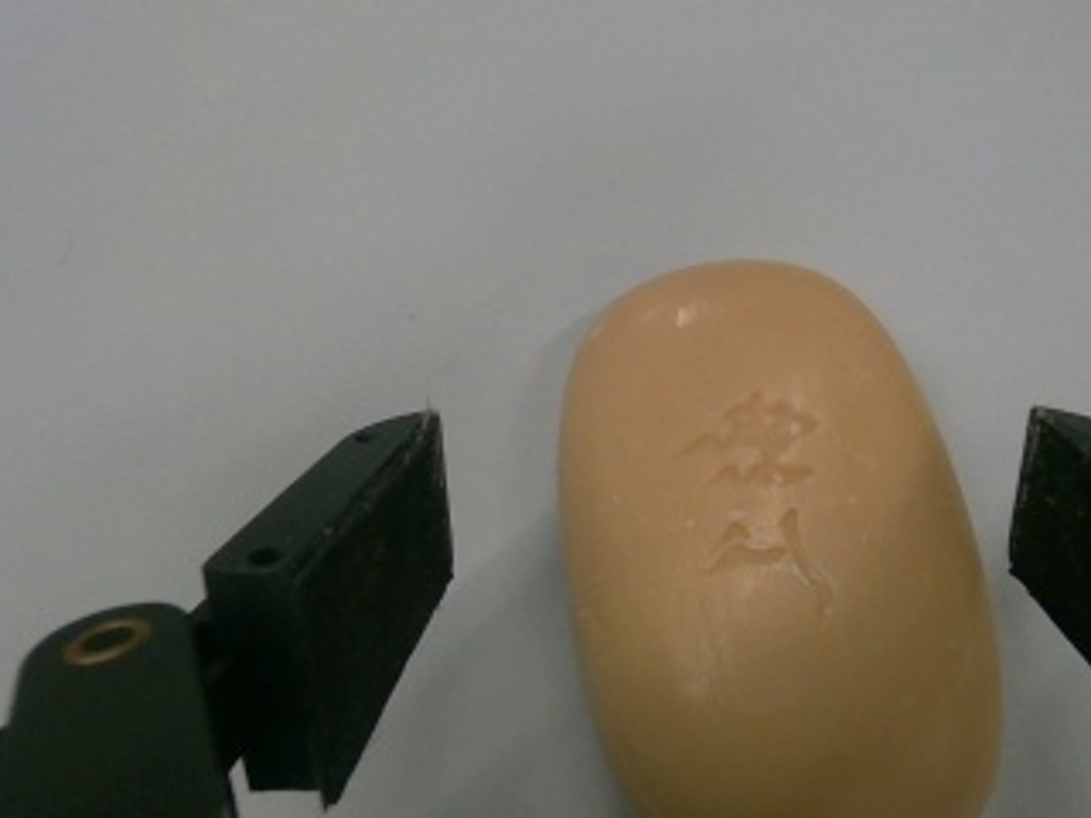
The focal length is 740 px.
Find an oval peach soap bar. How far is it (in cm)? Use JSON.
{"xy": [779, 587], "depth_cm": 9.5}
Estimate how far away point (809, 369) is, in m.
0.109
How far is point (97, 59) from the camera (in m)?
0.184
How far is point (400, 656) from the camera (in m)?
0.082
